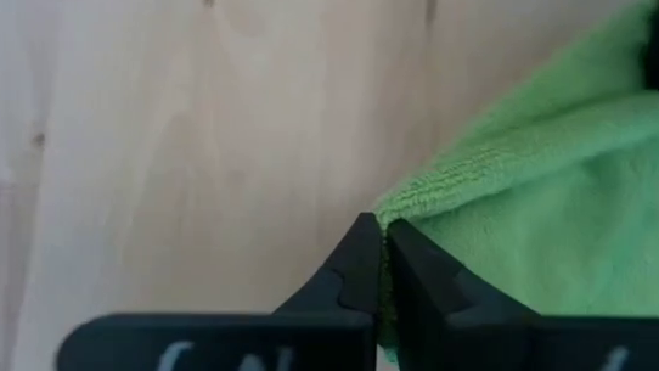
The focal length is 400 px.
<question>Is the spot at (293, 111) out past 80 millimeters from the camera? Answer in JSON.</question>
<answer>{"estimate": true}</answer>
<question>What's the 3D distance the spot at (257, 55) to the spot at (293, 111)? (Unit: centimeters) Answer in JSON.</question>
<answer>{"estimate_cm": 2.6}</answer>
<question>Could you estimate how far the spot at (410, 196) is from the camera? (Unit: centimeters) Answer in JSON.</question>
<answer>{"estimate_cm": 10.8}</answer>
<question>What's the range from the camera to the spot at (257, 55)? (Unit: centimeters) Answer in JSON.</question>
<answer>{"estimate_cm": 15.0}</answer>
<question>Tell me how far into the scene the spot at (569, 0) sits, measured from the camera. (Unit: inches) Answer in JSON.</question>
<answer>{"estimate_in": 6.4}</answer>
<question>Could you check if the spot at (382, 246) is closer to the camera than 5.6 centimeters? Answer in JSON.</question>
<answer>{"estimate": false}</answer>
